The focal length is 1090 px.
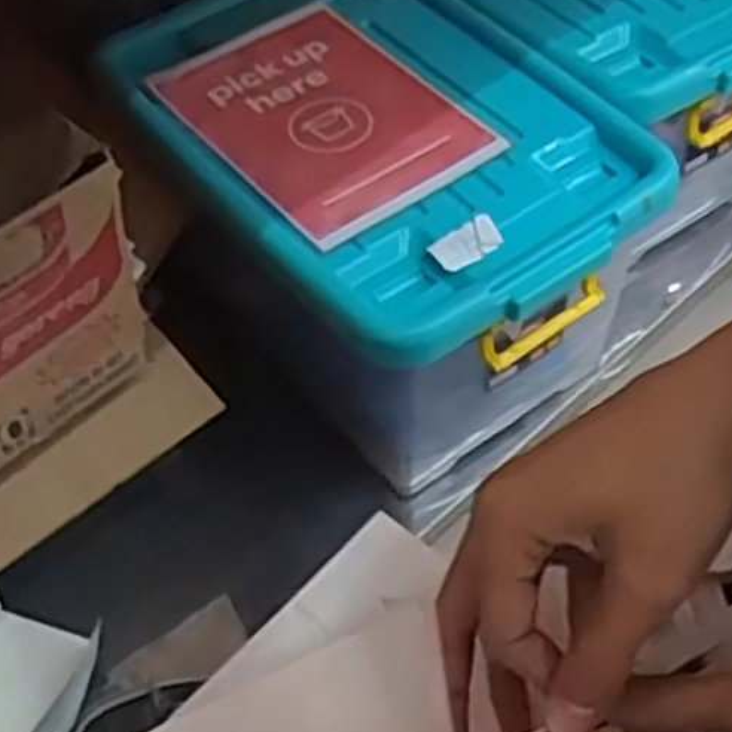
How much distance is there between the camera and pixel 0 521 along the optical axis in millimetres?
911

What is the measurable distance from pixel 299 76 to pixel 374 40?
0.090 metres

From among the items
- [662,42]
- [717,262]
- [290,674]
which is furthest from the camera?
[717,262]

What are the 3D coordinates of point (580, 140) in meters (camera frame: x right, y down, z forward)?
(0.195, -0.204, 0.984)

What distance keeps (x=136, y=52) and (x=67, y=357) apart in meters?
0.376

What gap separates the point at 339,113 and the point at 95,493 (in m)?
0.404

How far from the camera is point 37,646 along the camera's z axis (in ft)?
3.202

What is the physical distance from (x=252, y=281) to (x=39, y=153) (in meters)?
0.290

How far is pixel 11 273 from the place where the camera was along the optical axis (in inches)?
30.03

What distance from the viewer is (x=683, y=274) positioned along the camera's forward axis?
1.267m

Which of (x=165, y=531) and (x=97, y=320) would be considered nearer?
(x=97, y=320)

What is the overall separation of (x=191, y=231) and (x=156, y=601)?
1.134 feet

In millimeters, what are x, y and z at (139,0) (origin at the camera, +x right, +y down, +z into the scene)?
(-225, -364, 1112)

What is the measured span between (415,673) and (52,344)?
1.664ft

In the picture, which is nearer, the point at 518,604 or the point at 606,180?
the point at 518,604

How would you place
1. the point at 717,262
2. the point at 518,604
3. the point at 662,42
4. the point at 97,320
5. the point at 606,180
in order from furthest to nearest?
1. the point at 717,262
2. the point at 662,42
3. the point at 606,180
4. the point at 97,320
5. the point at 518,604

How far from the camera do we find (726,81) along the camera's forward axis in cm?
103.3

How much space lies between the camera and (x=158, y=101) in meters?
1.042

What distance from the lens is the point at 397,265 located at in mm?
901

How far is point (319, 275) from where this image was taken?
2.937 feet

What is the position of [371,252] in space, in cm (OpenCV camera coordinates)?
(0.5, -9.4, 90.9)

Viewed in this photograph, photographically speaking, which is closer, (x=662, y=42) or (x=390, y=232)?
(x=390, y=232)

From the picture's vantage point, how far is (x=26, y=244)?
75.5 centimetres
